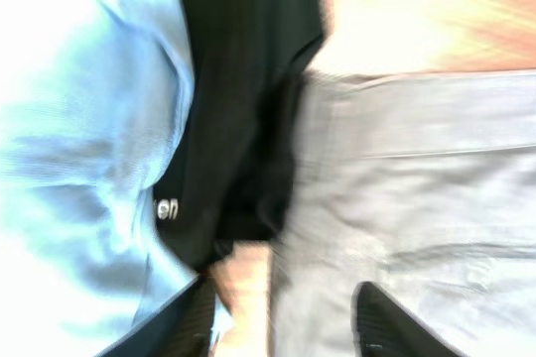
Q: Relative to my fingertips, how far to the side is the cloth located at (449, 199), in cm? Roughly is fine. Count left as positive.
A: -10
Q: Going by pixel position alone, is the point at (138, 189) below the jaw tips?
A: no
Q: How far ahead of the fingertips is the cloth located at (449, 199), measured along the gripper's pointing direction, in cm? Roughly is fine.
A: 10
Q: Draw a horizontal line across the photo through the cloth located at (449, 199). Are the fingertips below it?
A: yes
